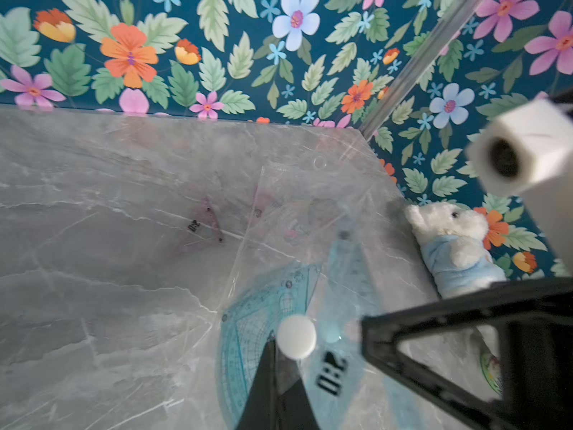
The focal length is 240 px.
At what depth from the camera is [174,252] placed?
0.305 meters

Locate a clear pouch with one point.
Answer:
[284, 223]

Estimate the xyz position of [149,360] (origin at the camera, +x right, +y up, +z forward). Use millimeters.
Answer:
(-139, -138, 240)

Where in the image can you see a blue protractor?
(246, 334)

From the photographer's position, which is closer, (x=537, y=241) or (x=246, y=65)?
(x=246, y=65)

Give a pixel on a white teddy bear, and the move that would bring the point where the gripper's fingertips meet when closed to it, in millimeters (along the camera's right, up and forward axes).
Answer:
(451,238), offset (283, 13, 321)

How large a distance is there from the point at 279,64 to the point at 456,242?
42.7cm

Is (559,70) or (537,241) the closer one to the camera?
(559,70)

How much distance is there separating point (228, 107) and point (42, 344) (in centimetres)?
42.9

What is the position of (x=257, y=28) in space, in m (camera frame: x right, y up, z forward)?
(-0.049, 0.288, 0.396)

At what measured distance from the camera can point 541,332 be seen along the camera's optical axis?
83 mm

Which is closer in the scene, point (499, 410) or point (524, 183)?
point (499, 410)

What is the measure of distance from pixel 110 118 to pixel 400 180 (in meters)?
0.671

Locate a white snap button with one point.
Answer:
(296, 337)

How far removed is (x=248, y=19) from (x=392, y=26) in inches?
12.14

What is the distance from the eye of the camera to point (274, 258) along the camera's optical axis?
0.362 m

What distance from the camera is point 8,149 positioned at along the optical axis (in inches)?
11.24

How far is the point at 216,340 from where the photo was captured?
0.275 m

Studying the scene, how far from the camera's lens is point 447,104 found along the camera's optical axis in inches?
22.03

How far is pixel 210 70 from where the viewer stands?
41.5 cm

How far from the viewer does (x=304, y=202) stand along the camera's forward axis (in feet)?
1.473
